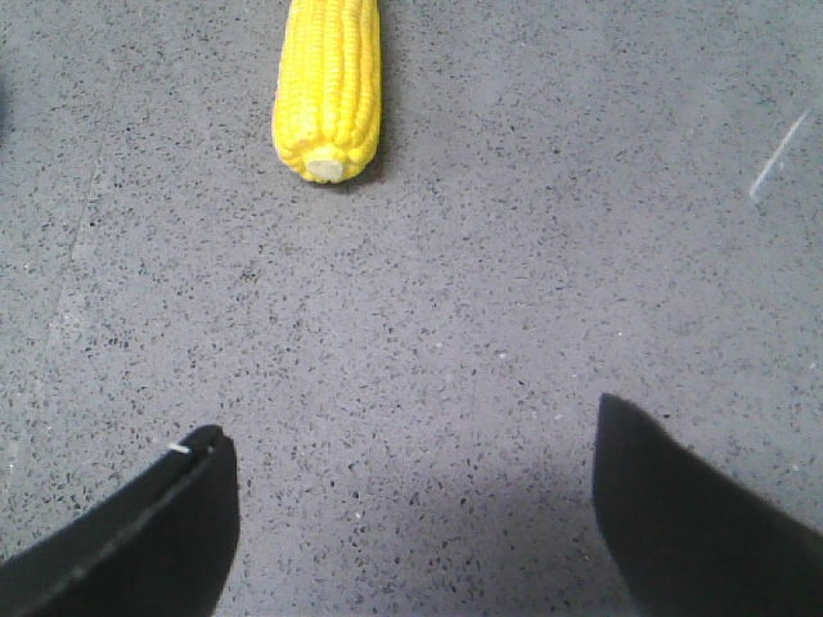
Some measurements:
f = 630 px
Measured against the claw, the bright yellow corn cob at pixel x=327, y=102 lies left.
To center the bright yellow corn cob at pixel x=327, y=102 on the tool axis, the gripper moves 4.1 cm left and 5.1 cm up.
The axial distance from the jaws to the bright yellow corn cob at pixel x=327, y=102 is 20.6 cm.
